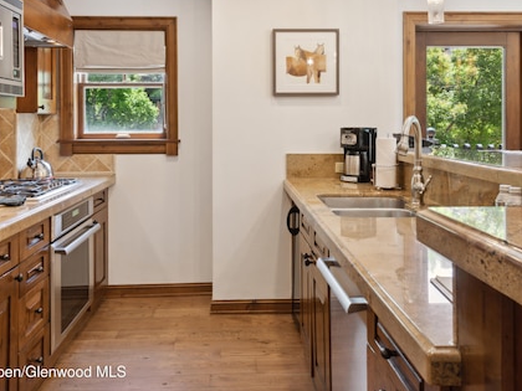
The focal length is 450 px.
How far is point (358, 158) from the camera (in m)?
3.041
